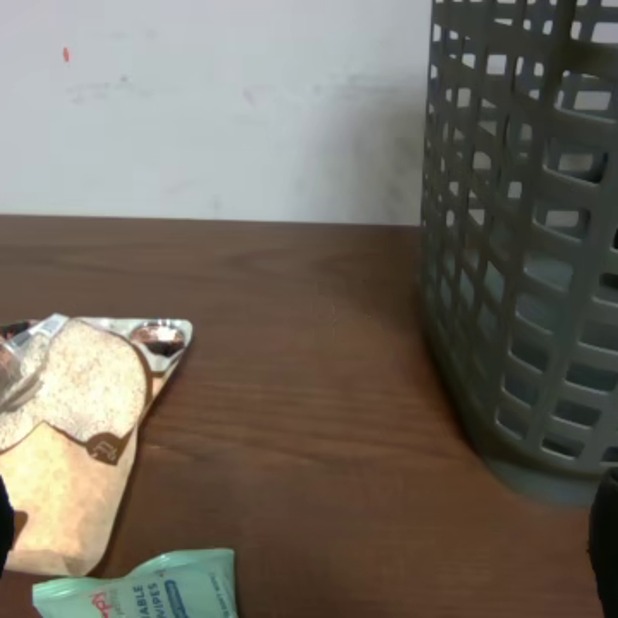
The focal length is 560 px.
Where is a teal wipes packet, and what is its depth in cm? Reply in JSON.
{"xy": [179, 586], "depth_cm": 22.6}
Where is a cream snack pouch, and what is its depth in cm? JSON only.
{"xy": [42, 431], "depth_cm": 30.9}
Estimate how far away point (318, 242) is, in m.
0.577
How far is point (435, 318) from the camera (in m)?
0.395
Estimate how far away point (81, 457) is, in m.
0.305
